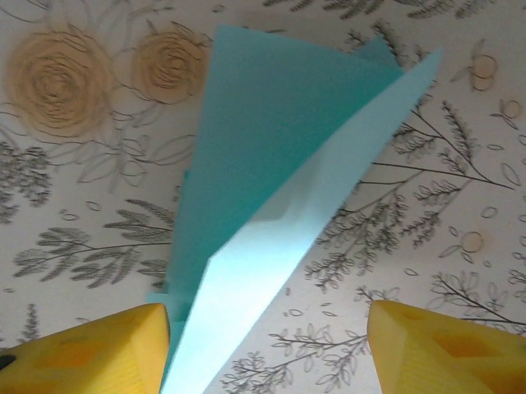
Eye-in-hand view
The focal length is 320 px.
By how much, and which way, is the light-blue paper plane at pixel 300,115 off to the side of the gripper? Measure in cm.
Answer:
right: 1 centimetre
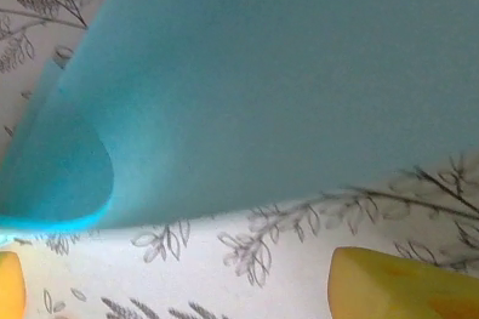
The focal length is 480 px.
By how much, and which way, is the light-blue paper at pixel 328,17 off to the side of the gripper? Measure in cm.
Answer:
right: 3 centimetres
